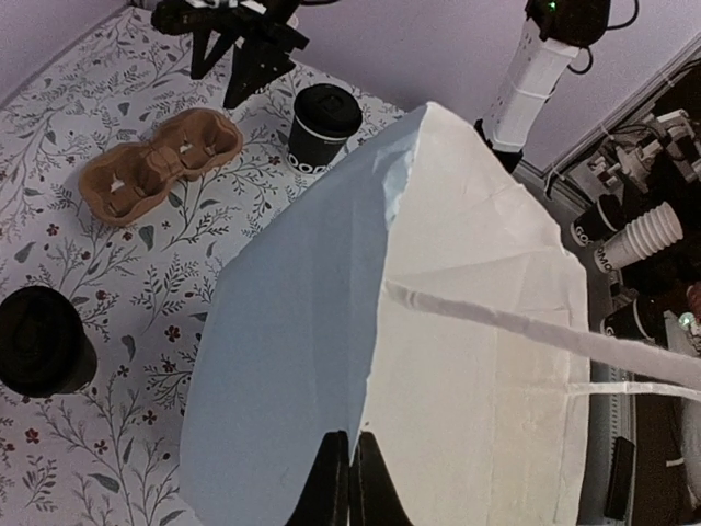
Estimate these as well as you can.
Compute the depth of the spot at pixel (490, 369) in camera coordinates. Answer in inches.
~8.9 inches.

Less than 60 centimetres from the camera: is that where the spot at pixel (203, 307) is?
Yes.

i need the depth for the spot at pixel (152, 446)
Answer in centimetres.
~30.4 centimetres.

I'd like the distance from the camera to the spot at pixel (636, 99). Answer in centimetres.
~54.0 centimetres.

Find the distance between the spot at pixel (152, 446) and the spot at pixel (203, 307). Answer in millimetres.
~161 millimetres.

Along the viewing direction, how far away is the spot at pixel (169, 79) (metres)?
~0.510 metres.

